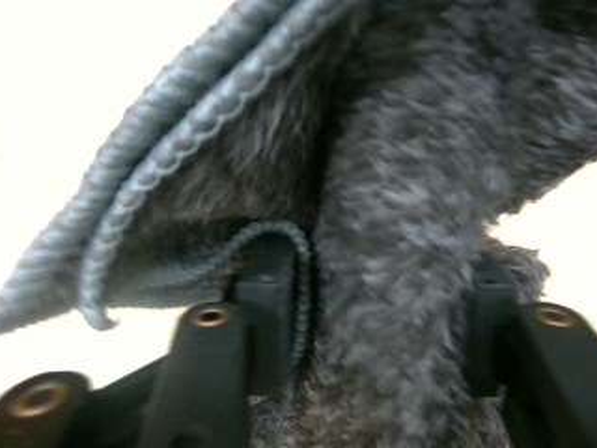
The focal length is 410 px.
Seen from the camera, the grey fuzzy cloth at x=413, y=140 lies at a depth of 73 mm.
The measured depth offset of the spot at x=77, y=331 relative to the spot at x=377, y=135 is 67 mm.
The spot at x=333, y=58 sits 74 mm from the camera.
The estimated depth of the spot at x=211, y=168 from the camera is 75 mm.
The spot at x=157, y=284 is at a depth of 89 mm.
